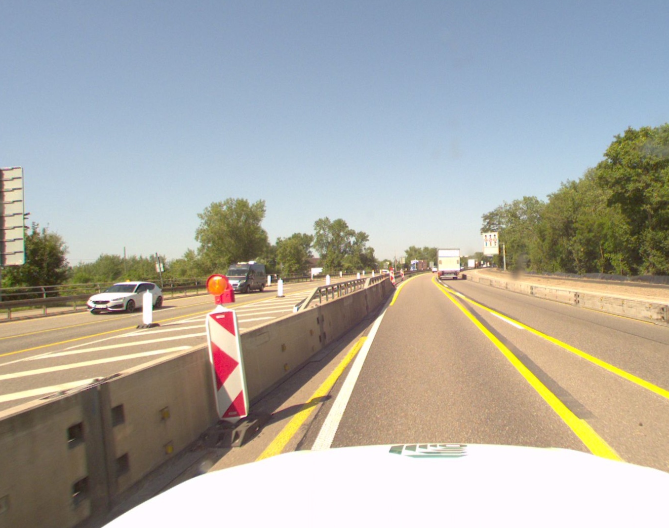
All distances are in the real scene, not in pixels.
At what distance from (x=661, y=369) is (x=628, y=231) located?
29084mm

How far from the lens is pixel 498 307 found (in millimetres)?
16764

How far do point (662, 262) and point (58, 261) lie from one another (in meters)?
38.8

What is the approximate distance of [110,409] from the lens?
364 centimetres

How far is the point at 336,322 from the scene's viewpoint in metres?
10.5

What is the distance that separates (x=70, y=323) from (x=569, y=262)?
4450cm

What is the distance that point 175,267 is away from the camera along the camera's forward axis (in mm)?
65866

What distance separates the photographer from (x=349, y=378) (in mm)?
6759

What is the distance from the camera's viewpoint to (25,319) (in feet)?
78.6

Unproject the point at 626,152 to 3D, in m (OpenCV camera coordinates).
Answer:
(19.38, -7.29, 28.59)

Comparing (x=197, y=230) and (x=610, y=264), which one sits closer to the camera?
(x=610, y=264)

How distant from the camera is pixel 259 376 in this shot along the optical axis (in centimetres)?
614

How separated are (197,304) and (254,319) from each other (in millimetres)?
11383

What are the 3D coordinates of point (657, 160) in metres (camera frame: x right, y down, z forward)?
(19.88, -6.26, 26.20)

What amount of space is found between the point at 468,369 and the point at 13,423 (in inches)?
214

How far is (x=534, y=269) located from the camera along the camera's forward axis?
225 feet

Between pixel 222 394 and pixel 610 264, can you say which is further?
pixel 610 264

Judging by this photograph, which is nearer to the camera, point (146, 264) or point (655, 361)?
point (655, 361)

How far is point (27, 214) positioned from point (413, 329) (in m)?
24.9

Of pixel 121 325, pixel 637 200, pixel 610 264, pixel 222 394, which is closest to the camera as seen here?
pixel 222 394

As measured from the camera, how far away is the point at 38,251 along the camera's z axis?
1302 inches

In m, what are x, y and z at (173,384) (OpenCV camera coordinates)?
(-1.32, 1.02, 4.45)

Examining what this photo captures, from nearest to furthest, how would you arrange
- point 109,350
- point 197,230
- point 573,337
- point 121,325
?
point 573,337 → point 109,350 → point 121,325 → point 197,230
